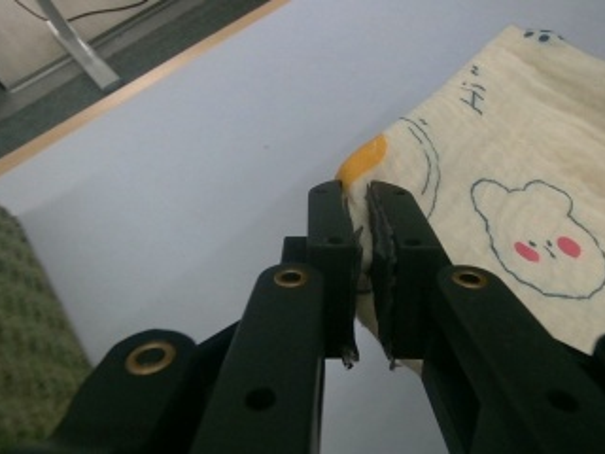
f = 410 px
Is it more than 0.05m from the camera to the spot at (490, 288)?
yes

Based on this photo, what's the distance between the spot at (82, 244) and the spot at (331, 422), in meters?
approx. 0.200m

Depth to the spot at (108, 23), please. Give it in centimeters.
approx. 157.8cm

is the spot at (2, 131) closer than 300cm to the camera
yes

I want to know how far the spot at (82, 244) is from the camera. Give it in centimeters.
approx. 28.5cm

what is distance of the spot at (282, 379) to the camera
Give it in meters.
approx. 0.055m

